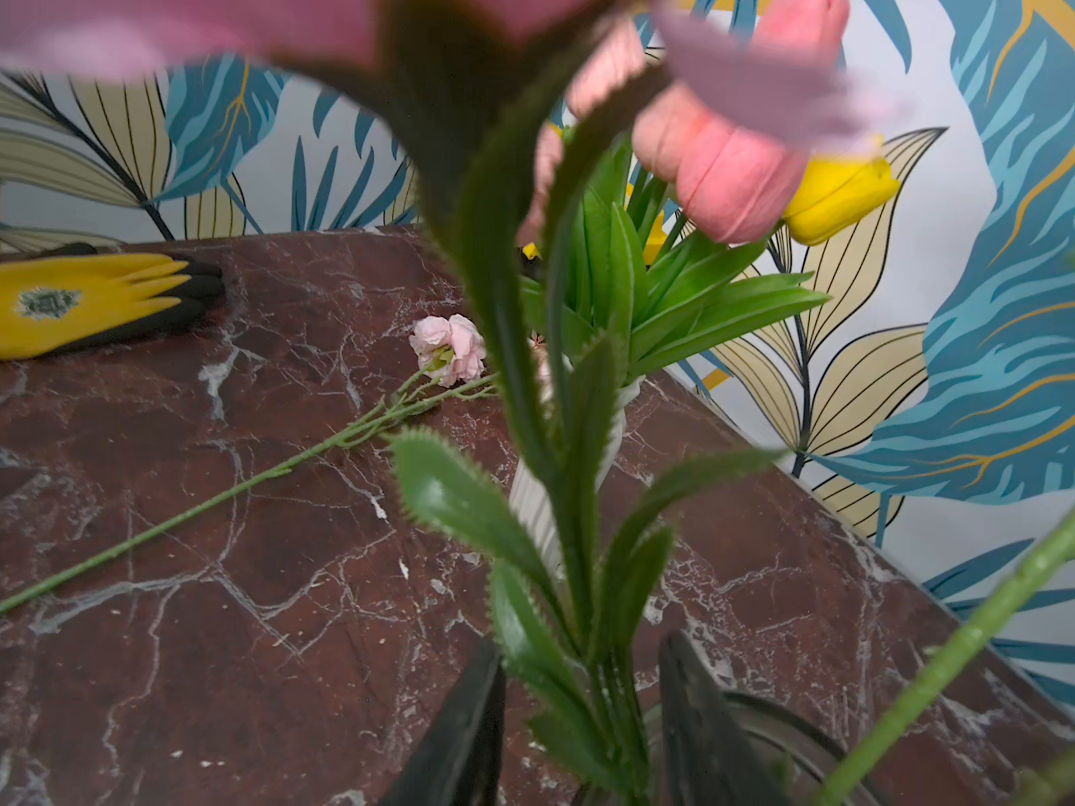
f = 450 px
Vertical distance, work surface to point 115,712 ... 0.000 metres
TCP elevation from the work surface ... 0.237 metres
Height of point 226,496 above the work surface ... 0.000 metres
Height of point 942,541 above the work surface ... 0.035 metres
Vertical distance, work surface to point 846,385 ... 0.108 metres
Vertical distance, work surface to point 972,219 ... 0.289 metres
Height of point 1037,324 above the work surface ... 0.244 metres
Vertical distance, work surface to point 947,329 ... 0.206 metres
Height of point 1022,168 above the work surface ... 0.333 metres
